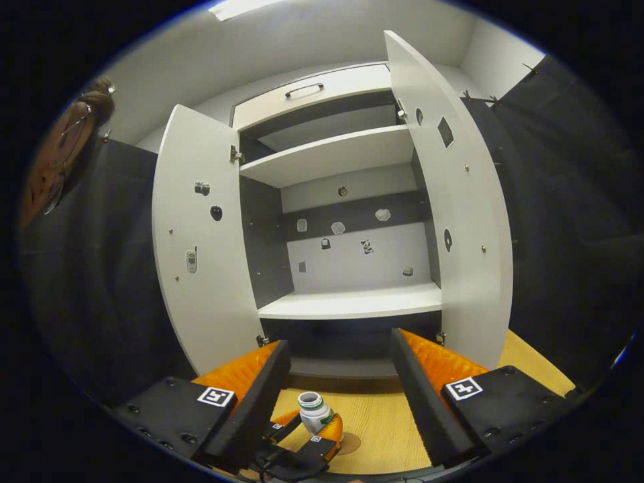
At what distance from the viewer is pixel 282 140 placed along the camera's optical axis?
700mm

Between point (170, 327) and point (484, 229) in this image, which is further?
point (170, 327)

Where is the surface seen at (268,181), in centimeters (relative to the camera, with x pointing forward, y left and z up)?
(72.3, 19.2, 24.3)

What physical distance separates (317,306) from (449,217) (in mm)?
457

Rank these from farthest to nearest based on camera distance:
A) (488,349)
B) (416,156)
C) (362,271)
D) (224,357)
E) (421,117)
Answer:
(362,271)
(416,156)
(224,357)
(421,117)
(488,349)

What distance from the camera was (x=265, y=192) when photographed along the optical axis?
28.90 inches

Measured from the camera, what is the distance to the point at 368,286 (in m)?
0.782

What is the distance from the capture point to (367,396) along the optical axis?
51.9cm

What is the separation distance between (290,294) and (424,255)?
549mm

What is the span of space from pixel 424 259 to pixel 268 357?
29.42 inches

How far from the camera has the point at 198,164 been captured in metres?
0.399

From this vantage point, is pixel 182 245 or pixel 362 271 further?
pixel 362 271

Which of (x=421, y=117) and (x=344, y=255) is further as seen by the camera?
(x=344, y=255)

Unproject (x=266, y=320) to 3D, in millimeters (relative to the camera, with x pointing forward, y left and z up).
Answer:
(608, 174, -275)

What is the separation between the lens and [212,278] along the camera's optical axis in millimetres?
425

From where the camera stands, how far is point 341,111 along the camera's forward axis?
0.548m

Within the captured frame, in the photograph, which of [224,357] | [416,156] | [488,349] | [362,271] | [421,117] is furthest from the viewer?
[362,271]

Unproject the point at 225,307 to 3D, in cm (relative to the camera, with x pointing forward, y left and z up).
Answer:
(44.8, 22.9, -17.5)

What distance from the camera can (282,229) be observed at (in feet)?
2.801

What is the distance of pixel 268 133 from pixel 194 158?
326 mm

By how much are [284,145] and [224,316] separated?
2.277 feet

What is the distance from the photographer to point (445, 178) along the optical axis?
11.29 inches

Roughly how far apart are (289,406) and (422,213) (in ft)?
3.014
